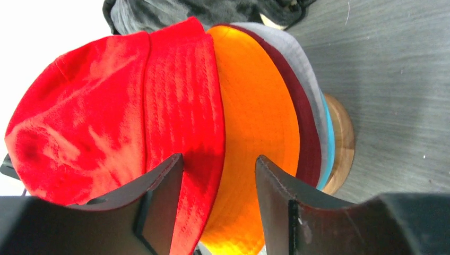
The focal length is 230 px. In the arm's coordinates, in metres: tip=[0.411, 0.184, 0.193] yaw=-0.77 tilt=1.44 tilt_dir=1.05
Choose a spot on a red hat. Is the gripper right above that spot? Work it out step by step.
Red hat: pixel (119, 107)
Going straight down, the gripper lands at: (217, 158)
Offset right in the image: about -0.026 m
Offset up in the image: about 0.034 m
Image right, in the arm's axes = (cos(yaw), sin(yaw)) = (cos(-0.77), sin(-0.77)) = (0.718, -0.696)
Image up, in the arm's axes = (-sin(yaw), cos(yaw)) = (0.696, 0.718)
Move = offset right * image right + offset up * image up = -0.026 * (0.718, -0.696) + 0.034 * (0.696, 0.718) = (0.005, 0.043) m
Goal = tip + move = (0.411, 0.184) + (0.005, 0.043) = (0.416, 0.227) m
Length of the move = sqrt(0.005^2 + 0.043^2) = 0.043 m
Lined up (within 0.02 m)? 0.043 >= 0.02, so no
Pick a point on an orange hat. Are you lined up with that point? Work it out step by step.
Orange hat: pixel (261, 123)
Going straight down, the gripper lands at: (217, 158)
Offset right in the image: about 0.010 m
Offset up in the image: about 0.027 m
Image right, in the arm's axes = (cos(yaw), sin(yaw)) = (cos(-0.77), sin(-0.77)) = (0.718, -0.696)
Image up, in the arm's axes = (-sin(yaw), cos(yaw)) = (0.696, 0.718)
Move = offset right * image right + offset up * image up = 0.010 * (0.718, -0.696) + 0.027 * (0.696, 0.718) = (0.026, 0.012) m
Goal = tip + move = (0.411, 0.184) + (0.026, 0.012) = (0.437, 0.196) m
Length of the move = sqrt(0.026^2 + 0.012^2) = 0.029 m
Lined up (within 0.02 m)? 0.029 >= 0.02, so no
